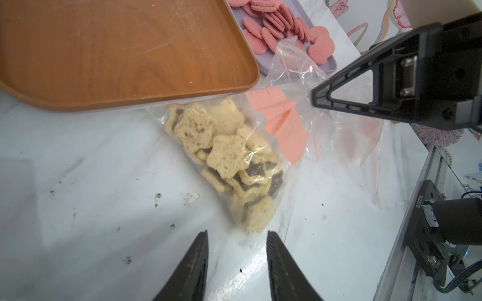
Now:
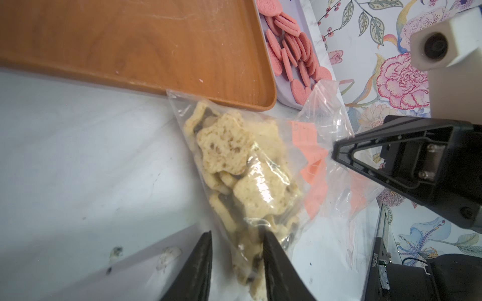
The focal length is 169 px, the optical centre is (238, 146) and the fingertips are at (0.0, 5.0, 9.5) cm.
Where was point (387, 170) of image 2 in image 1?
[375, 101]
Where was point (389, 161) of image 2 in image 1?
[374, 90]
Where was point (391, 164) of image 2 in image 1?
[377, 93]
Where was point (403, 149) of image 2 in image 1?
[382, 73]
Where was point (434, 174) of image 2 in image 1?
[414, 88]
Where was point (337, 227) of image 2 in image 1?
[356, 173]
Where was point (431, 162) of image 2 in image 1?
[409, 77]
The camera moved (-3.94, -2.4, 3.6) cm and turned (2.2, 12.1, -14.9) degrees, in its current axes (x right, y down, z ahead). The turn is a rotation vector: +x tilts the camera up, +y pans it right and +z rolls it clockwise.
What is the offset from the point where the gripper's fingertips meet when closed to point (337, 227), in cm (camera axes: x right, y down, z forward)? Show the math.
Same point in image 1: (356, 173)
Lens distortion: small
Without the rotation = (356, 173) rotated by (-2.2, -12.1, 14.9) degrees = (300, 199)
Shift in x = 300 − 337 = -37 px
Pixels from centre = 300 − 238 = 62 px
Depth = (focal length × move right − pixels from centre × move ahead) / shift = (169 × (-3.94) − 62 × 3.6) / (-37) = (-665.86 − 223.2) / (-37) = -889.06 / (-37) = 24.0 cm
Right of the camera ≈ 14.0 cm
Down from the camera ≈ 10.7 cm
Offset = (right, down, depth) − fingertips = (14.0, 10.7, 24.0) − (0.0, 5.0, 9.5) = (14.0, 5.7, 14.5) cm
Between the fingers? no
